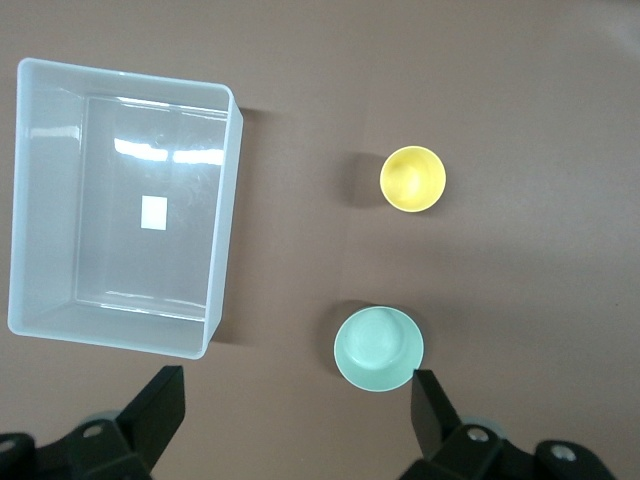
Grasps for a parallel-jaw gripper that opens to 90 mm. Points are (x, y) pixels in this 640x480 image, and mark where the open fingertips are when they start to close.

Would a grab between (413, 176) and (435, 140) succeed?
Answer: Yes

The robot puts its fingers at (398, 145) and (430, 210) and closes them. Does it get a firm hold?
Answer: Yes

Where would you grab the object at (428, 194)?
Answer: [[405, 143], [420, 214]]

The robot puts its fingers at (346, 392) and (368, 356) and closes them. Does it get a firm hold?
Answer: Yes

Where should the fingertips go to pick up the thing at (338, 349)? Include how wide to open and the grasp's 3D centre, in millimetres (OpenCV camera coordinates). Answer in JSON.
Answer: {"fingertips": [[349, 386], [367, 362]], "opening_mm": 46, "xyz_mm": [52, 189, 562]}

